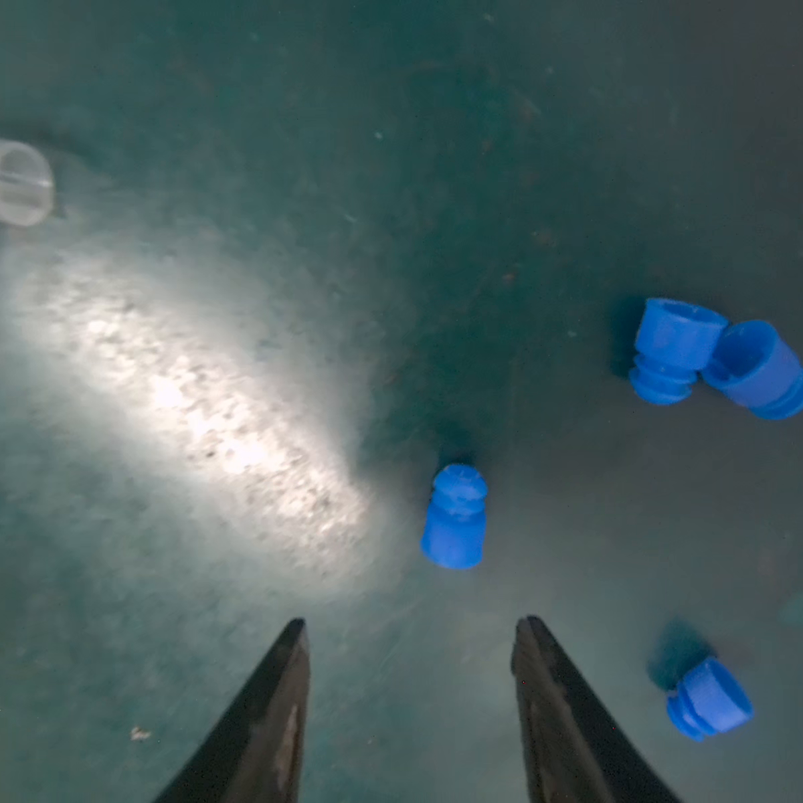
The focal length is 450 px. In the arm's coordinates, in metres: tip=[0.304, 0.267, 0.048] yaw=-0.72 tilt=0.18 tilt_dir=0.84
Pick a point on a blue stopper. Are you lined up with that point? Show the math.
Blue stopper: pixel (455, 514)
Where the gripper would land: (408, 547)
Offset right in the image ≈ 0.012 m
Offset up in the image ≈ 0.017 m
Image right, in the arm's axes = (cos(yaw), sin(yaw)) = (cos(-0.72), sin(-0.72)) = (0.752, -0.659)
Image up, in the arm's axes = (-sin(yaw), cos(yaw)) = (0.659, 0.752)
Move = offset right · image right + offset up · image up = 0.012 · (0.752, -0.659) + 0.017 · (0.659, 0.752) = (0.020, 0.005) m
Goal = tip + move = (0.304, 0.267) + (0.020, 0.005) = (0.324, 0.272) m
Distance to move = √(0.020² + 0.005²) = 0.021 m
Lined up (within 0.02 m)? 0.021 ≥ 0.02, so no
